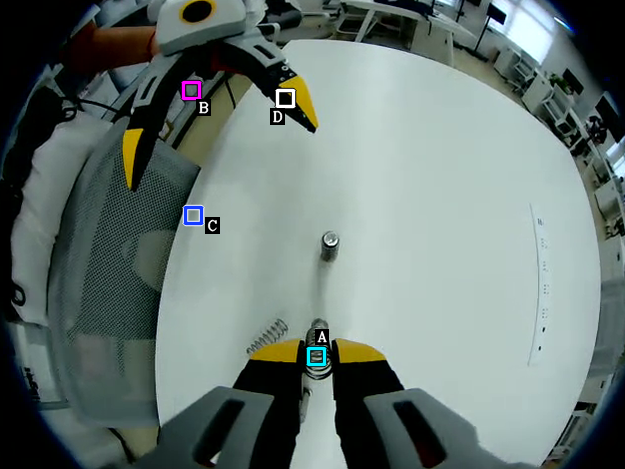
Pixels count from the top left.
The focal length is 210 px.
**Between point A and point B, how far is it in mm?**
2006

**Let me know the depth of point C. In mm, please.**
253

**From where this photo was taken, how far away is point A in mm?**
100

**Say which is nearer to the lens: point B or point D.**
point D

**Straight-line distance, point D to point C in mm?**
198

